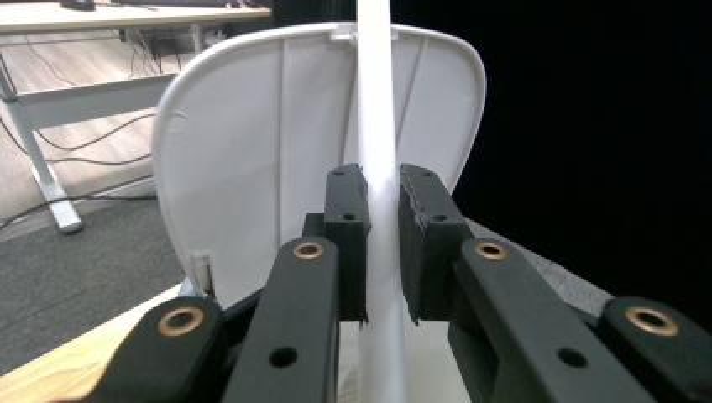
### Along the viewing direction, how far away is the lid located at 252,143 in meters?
It's roughly 0.151 m from the lens.

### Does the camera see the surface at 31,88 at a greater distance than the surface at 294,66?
Yes.

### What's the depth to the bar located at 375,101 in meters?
Close to 0.127 m.

